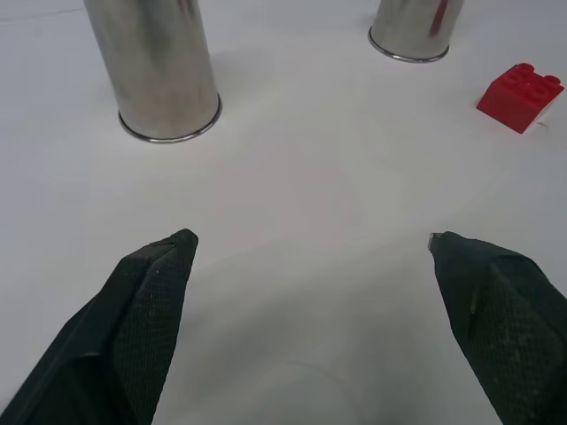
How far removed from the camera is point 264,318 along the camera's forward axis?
13.7 cm

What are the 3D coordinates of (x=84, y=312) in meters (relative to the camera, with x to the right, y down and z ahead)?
(-0.036, 0.018, 0.063)

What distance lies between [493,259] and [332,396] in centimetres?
8.1

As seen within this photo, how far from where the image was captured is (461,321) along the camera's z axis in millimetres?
82

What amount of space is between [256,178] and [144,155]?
0.067 m

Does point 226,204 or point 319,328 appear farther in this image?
point 226,204

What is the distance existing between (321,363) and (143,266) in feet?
0.282

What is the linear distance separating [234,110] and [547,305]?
7.82 inches

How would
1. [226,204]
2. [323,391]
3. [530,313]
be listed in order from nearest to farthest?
1. [530,313]
2. [323,391]
3. [226,204]

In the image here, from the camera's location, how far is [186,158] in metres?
0.200

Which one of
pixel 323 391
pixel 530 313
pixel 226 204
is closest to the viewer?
pixel 530 313

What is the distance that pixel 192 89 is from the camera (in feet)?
0.628

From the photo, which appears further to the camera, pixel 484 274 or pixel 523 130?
pixel 523 130

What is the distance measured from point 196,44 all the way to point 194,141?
5.4 centimetres

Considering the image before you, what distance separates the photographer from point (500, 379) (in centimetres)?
6.9

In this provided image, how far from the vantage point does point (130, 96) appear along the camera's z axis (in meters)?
0.185

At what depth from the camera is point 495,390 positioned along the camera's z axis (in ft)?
0.231

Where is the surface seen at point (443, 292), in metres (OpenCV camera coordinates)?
(0.042, 0.021, 0.092)

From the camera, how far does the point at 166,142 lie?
205 millimetres

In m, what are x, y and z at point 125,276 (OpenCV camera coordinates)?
(-0.032, 0.013, 0.070)

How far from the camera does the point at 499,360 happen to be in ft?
0.226

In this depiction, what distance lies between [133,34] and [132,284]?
0.449ft

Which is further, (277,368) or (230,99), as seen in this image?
(230,99)
